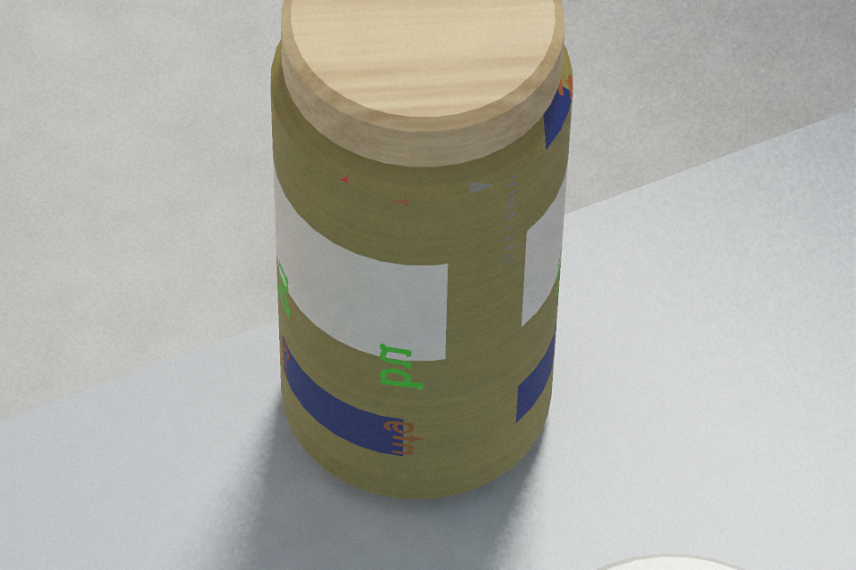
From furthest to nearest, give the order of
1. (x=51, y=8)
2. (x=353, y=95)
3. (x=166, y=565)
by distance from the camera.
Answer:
(x=51, y=8) > (x=166, y=565) > (x=353, y=95)

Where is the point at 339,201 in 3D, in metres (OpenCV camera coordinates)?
(-0.017, -0.016, 0.719)

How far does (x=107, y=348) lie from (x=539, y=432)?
0.333 feet

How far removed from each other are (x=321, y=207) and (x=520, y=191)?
0.04 m

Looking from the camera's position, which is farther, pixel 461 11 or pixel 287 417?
pixel 287 417

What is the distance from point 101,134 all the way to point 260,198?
0.04 meters

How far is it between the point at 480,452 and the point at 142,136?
0.430 ft

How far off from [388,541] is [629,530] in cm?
5.3

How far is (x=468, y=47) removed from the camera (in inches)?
27.86

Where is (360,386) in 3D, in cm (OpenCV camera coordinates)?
(-1.4, 2.1, 76.7)

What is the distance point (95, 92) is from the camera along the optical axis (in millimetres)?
873

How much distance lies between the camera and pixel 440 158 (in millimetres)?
705

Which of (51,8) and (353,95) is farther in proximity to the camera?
(51,8)

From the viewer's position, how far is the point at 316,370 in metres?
0.77

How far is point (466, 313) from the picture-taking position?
744 millimetres

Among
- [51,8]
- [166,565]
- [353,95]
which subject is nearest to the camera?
[353,95]

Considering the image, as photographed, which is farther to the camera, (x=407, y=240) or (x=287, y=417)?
(x=287, y=417)

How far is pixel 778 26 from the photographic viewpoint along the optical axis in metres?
0.89

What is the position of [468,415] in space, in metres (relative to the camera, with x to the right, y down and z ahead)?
(0.009, 0.028, 0.775)

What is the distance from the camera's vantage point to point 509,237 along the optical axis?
2.397ft

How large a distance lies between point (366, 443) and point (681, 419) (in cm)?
7.8

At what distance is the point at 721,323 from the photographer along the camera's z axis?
834 millimetres

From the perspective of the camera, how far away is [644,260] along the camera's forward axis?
0.84 metres
